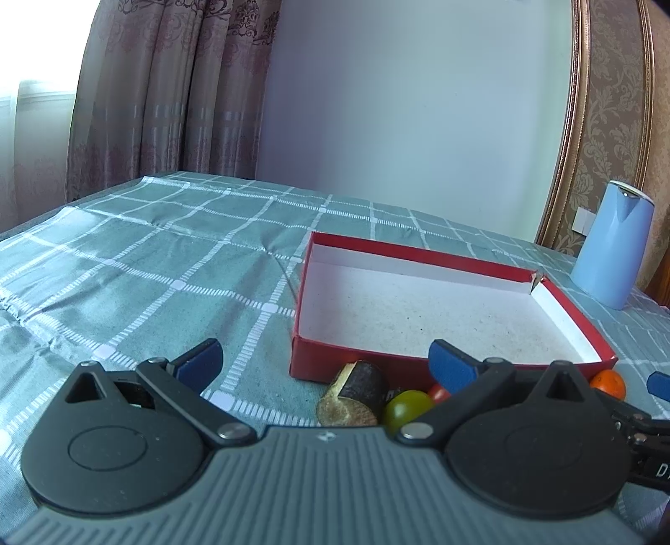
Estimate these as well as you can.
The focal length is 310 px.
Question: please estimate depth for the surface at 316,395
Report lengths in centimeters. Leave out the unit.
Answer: 18.2

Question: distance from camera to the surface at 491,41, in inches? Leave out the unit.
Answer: 32.9

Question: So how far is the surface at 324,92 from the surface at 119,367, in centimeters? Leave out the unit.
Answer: 125.6

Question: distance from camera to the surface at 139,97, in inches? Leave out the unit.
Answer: 27.2

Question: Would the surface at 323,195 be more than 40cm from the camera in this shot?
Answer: yes

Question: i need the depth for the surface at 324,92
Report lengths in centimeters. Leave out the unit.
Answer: 114.1

